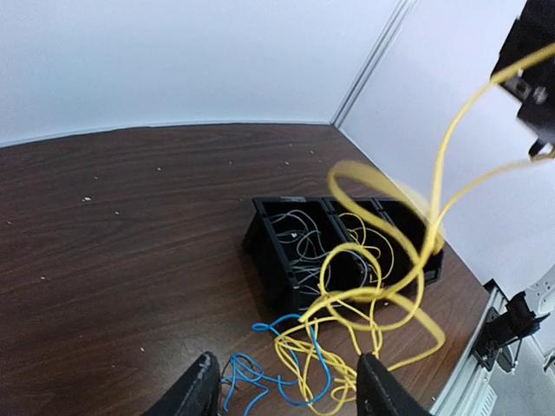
| the tray at (270, 251) distance from viewpoint (mm) | 373 |
| Euclidean the surface at (222, 53)–the surface at (455, 147) (mm) | 635 |
| more remote of the surface at (101, 380) and the surface at (460, 239) | surface at (460, 239) |
